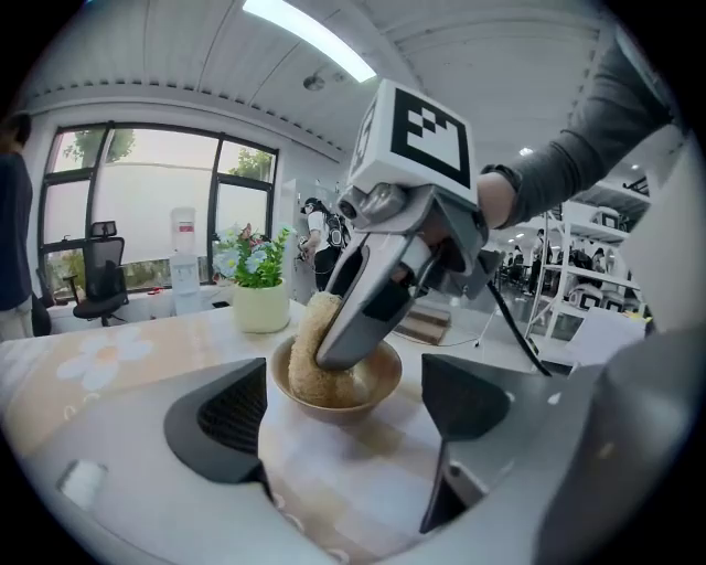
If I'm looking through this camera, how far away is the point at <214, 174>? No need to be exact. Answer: 1.7 metres.
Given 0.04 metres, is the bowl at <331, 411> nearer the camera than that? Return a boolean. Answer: False
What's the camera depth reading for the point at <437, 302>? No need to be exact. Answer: 2.2 metres.
